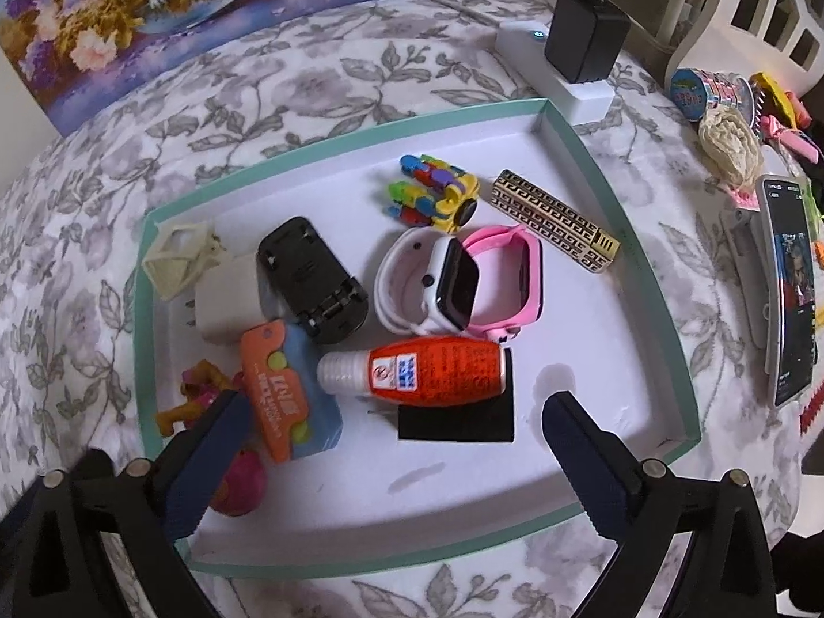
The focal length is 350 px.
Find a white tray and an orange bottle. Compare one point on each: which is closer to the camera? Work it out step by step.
White tray: pixel (372, 503), depth ≈ 15.6 cm
Orange bottle: pixel (448, 370), depth ≈ 12.7 cm
Comparison: 12.7 < 15.6
Closer to the camera: orange bottle
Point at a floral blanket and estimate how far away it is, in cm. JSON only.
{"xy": [199, 133], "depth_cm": 26.3}
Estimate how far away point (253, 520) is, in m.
0.156
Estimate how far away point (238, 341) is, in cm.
18.1
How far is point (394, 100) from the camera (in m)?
0.246
